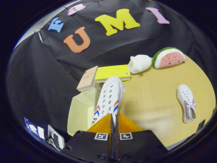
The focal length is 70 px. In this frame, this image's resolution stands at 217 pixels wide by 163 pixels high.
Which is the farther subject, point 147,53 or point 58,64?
point 58,64

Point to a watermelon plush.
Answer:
[168, 57]

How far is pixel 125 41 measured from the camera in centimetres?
60.1

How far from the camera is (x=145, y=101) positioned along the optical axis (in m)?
0.34

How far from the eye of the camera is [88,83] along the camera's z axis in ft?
1.78

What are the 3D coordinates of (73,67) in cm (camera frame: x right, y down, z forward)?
(-50.1, -22.8, 94.5)

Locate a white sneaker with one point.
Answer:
[109, 99]

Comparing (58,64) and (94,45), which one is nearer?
(94,45)

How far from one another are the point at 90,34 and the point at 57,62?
0.67 m

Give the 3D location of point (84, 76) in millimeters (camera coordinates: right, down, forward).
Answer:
(-220, -47, 653)

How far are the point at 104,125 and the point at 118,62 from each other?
77.4 centimetres

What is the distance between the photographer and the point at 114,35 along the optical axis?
574mm

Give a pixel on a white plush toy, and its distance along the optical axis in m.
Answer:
(139, 64), 0.458 m

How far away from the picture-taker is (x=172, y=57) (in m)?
0.32

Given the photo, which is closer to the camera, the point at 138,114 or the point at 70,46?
the point at 138,114

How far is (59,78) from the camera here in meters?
0.86

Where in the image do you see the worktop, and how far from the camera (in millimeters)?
(156, 97), 321 millimeters

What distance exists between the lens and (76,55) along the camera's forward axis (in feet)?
2.64

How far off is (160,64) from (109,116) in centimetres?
49.9

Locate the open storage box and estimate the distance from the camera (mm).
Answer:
(81, 111), 441 mm

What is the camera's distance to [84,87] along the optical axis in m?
0.56

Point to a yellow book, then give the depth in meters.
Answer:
(113, 71), 0.567 meters

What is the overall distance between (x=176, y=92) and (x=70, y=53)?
113.1 cm
